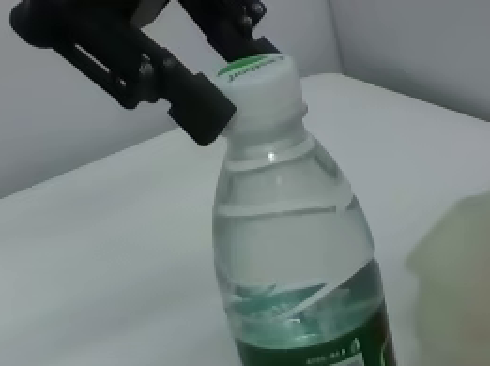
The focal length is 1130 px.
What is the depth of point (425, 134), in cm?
78.2
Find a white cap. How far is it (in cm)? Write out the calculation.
Position in the image: (260, 85)
Edge pixels: (231, 101), (300, 81)
Size in the image = sqrt((300 - 231)^2 + (101 - 81)^2) = 72 px
Real size: about 2.4 cm
Depth = focal length * real size / size in the image = 1130 * 2.4 / 72 = 37.7 cm
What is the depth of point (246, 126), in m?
0.387
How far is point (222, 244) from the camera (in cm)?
41.3
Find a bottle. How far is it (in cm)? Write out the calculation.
Position in the image: (297, 273)
Edge pixels: (225, 302), (377, 272)
Size in the image = sqrt((377 - 225)^2 + (302 - 272)^2) = 155 px
Real size: about 5.7 cm
Depth = focal length * real size / size in the image = 1130 * 5.7 / 155 = 41.6 cm
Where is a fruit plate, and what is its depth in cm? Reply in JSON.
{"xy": [485, 263], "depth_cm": 52.9}
